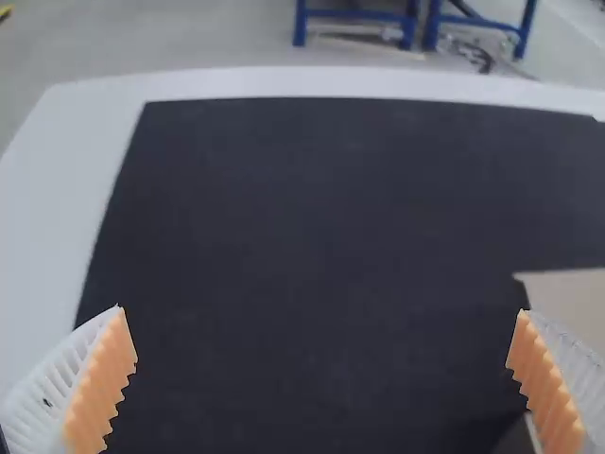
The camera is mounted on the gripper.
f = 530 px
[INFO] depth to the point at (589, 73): 3547 mm
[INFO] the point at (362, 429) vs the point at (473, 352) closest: The point at (362, 429)
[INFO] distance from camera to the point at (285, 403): 470 mm
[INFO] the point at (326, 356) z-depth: 515 mm
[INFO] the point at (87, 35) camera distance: 3304 mm
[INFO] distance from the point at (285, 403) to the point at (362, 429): 77 mm
